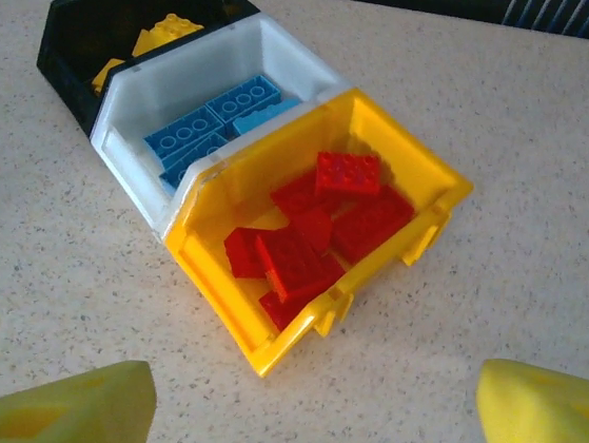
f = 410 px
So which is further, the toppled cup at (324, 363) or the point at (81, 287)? I'd need a view that shows the toppled cup, and this one doesn't.
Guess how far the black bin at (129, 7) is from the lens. 40.5 cm.
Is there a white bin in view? Yes.
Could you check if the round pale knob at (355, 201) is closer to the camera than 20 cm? There isn't a round pale knob in this view.
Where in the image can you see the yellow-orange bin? (395, 139)
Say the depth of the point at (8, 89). 42.4 cm.
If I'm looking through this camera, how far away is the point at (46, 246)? 33.2 cm.
